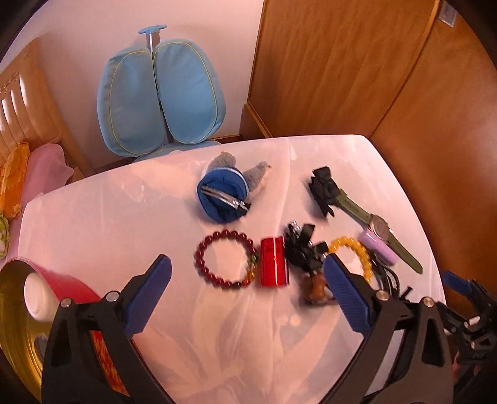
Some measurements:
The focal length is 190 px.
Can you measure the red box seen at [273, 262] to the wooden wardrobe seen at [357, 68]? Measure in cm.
~48.3 centimetres
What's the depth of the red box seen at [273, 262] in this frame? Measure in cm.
Roughly 19.0 centimetres.
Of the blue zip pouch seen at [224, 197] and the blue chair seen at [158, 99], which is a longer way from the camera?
The blue chair is the farther one.
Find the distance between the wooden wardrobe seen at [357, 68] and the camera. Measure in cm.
Approximately 32.1 centimetres.
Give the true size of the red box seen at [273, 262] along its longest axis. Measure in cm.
Somewhere around 5.4 centimetres.
